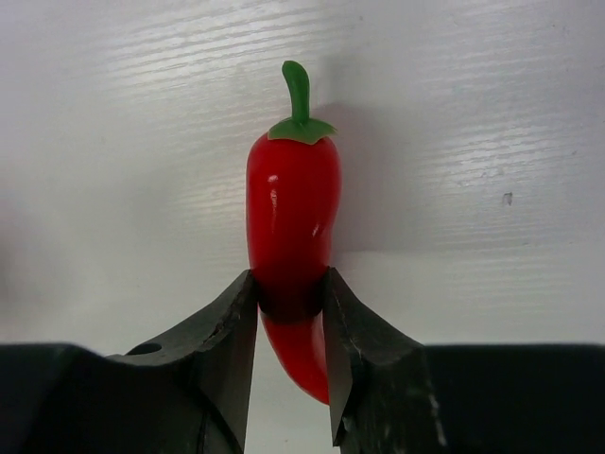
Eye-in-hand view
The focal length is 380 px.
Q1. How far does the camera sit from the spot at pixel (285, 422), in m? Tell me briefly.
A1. Along the camera's viewing axis, the spot at pixel (285, 422) is 0.231 m out.

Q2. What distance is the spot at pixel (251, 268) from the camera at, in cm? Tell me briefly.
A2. Along the camera's viewing axis, the spot at pixel (251, 268) is 13.5 cm out.

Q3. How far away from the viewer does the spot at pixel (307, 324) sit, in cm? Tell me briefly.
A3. In this image, the depth of the spot at pixel (307, 324) is roughly 14.1 cm.

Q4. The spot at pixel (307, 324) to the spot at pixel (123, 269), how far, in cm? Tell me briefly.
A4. distance from the spot at pixel (307, 324) to the spot at pixel (123, 269) is roughly 10.9 cm

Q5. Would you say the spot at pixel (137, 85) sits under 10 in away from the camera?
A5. Yep.

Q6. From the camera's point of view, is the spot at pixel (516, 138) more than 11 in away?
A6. Nope.

